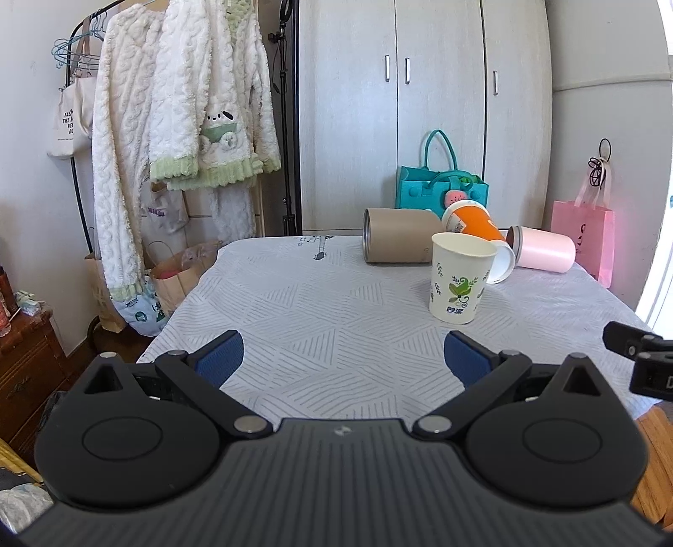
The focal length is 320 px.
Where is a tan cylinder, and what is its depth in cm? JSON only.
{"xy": [393, 234], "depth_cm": 41.0}
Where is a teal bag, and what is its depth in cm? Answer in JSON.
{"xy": [421, 189], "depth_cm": 92.7}
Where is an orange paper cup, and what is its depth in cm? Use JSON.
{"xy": [468, 217], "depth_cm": 43.8}
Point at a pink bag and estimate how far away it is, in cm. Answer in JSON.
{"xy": [587, 224], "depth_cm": 81.9}
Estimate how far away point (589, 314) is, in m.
0.305
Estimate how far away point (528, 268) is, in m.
0.432
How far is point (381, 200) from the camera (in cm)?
114.1
